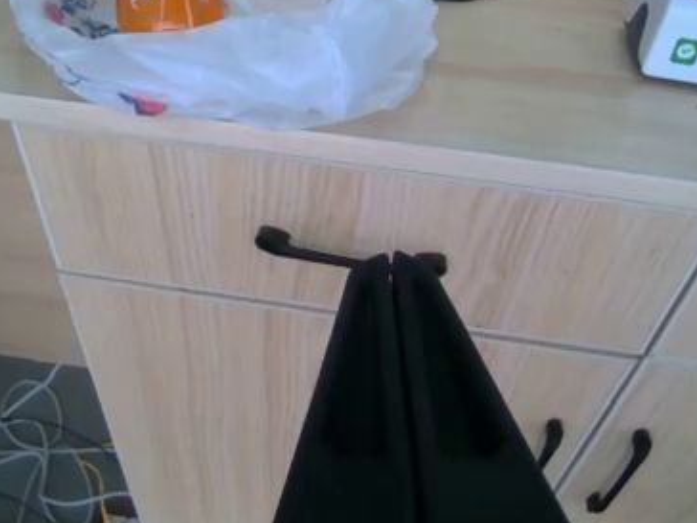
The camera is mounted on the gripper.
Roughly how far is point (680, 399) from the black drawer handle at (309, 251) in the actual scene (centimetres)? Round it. 32 centimetres
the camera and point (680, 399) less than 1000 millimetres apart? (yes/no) yes
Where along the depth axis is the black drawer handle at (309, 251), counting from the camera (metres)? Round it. 0.43 metres
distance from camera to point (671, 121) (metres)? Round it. 0.44 metres
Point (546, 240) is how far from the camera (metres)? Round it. 0.42 metres
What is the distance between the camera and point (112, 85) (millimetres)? 352 millimetres
